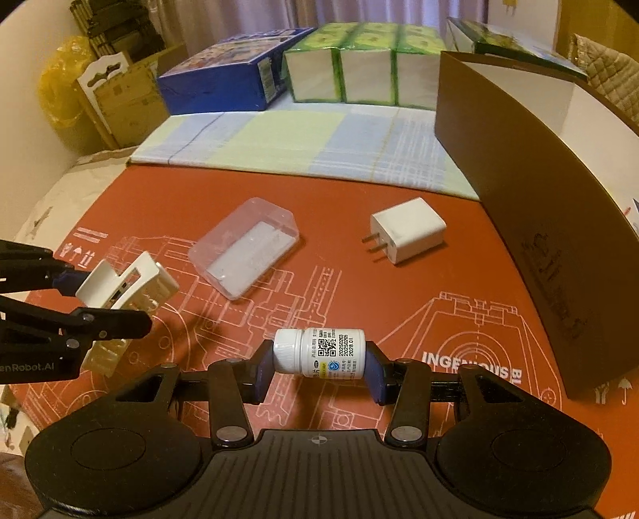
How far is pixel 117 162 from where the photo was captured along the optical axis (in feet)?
3.25

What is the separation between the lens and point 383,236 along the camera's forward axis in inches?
9.15

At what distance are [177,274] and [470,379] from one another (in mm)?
256

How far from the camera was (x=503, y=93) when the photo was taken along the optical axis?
171 millimetres

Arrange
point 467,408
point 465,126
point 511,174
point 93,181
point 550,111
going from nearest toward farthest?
1. point 467,408
2. point 511,174
3. point 465,126
4. point 550,111
5. point 93,181

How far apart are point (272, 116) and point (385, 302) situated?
0.34 metres

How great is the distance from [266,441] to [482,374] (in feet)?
0.21

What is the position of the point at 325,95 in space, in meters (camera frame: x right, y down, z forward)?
(0.010, -0.280, 0.403)

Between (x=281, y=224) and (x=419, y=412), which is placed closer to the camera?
(x=419, y=412)

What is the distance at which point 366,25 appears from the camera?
430 mm

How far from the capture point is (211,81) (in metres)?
0.39

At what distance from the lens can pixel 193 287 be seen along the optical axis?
0.25m

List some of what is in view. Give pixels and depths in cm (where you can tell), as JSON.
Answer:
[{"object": "open brown box", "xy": [538, 199], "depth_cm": 17.0}, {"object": "clear plastic case", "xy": [246, 248]}, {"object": "white charger plug", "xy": [406, 229], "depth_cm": 22.4}, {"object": "small white pill bottle", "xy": [319, 351], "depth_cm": 12.7}]

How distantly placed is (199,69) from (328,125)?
25.0 centimetres

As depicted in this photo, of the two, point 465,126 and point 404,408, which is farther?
point 465,126

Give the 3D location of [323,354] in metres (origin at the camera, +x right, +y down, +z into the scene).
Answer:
(0.002, 0.033, 0.126)

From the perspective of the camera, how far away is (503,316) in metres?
0.20

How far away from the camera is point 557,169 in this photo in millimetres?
140
